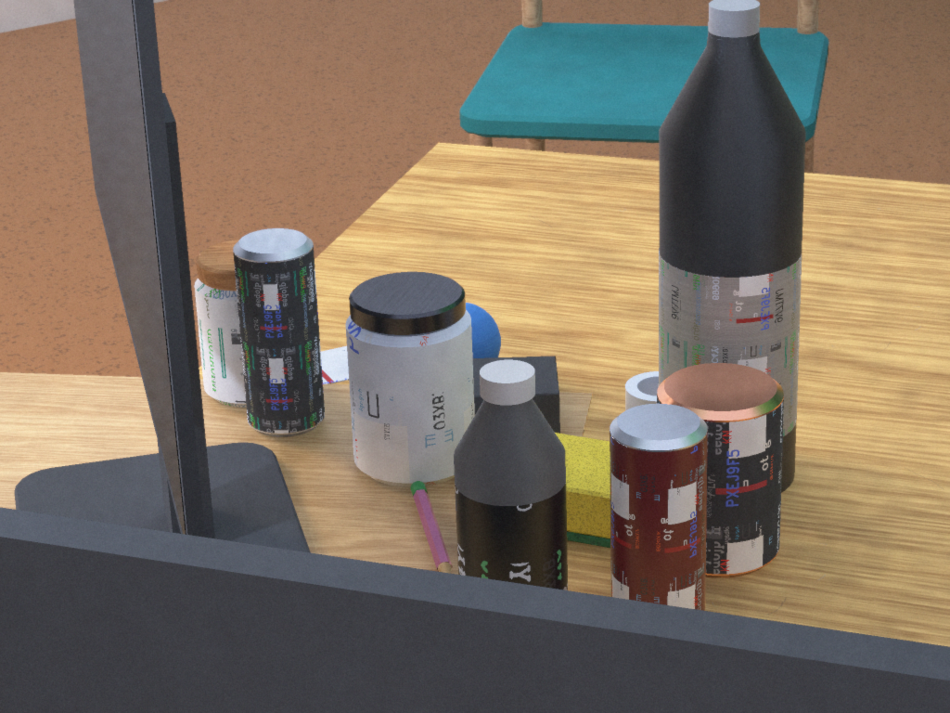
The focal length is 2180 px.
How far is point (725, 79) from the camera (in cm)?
128.0
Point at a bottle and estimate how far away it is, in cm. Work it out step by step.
Location: (733, 215)
Endpoints: (659, 244), (801, 247)
Size in the image = sqrt((801 - 659)^2 + (247 - 244)^2) = 142 px
Real size: about 8.6 cm
Distance from the camera = focal length * real size / size in the image = 2180 * 8.6 / 142 = 132.0 cm
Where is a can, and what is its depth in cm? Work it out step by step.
Location: (737, 460)
Endpoints: (710, 363), (767, 564)
Size in the image = sqrt((767 - 710)^2 + (564 - 363)^2) = 209 px
Real size: about 12.4 cm
Distance from the camera = focal length * real size / size in the image = 2180 * 12.4 / 209 = 129.3 cm
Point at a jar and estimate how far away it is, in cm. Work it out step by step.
Location: (409, 376)
Endpoints: (405, 272), (417, 480)
Size in the image = sqrt((417 - 405)^2 + (480 - 272)^2) = 208 px
Real size: about 13.5 cm
Distance from the camera = focal length * real size / size in the image = 2180 * 13.5 / 208 = 141.5 cm
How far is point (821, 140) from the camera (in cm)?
394.5
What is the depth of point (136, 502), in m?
1.376
